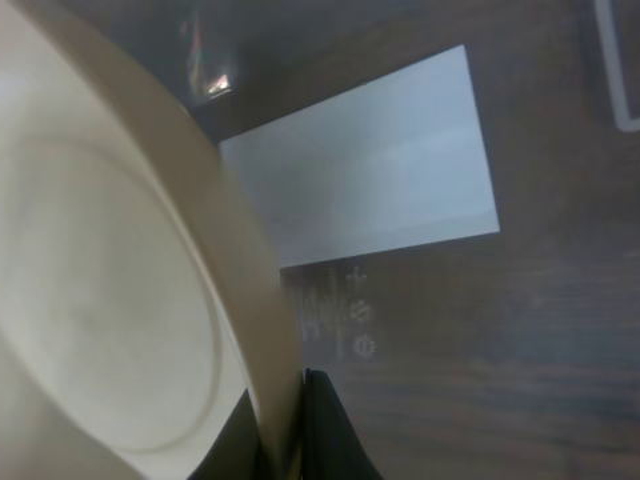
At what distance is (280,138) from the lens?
217 millimetres

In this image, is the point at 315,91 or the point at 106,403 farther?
the point at 315,91

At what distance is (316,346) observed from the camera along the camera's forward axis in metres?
0.21

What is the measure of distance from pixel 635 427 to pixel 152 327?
0.16 metres

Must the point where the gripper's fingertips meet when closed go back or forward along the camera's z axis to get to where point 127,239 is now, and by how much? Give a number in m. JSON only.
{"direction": "forward", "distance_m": 0.036}

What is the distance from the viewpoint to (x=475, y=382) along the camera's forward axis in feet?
0.58

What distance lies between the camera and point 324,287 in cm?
20.8

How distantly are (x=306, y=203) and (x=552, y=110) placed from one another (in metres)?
0.11

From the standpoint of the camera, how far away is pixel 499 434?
17.3 cm

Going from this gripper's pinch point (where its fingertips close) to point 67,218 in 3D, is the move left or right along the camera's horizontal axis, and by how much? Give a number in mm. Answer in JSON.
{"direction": "left", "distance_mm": 74}

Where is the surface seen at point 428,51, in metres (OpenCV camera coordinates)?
(0.044, -0.077, 0.180)

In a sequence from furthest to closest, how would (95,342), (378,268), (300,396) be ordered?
(378,268) → (95,342) → (300,396)

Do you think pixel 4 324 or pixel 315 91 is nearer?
pixel 4 324

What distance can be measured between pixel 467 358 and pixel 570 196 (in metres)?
0.07

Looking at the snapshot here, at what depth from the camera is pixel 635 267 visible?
15.1cm

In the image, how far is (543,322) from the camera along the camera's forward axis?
0.17m

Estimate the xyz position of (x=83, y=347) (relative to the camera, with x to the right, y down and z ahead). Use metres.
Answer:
(-0.087, 0.040, 0.151)

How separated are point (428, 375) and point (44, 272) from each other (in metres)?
0.16

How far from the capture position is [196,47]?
0.793 feet

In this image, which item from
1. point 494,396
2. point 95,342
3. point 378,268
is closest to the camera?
point 95,342

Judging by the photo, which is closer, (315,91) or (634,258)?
(634,258)

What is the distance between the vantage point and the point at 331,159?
0.20 metres

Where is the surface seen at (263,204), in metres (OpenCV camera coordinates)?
(-0.030, -0.018, 0.225)

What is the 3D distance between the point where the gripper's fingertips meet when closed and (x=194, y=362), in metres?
0.05

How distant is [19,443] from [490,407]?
0.614 feet

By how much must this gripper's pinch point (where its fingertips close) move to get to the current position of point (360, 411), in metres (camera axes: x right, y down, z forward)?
(0.028, 0.044, 0.107)

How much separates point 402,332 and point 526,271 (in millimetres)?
55
